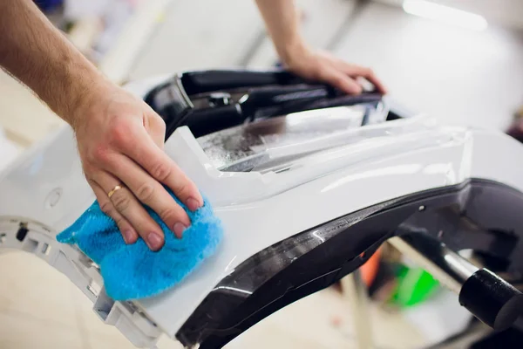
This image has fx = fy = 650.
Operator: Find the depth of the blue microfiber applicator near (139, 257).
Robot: Relative to the camera, the blue microfiber applicator near (139, 257) sits at a depth of 633mm.
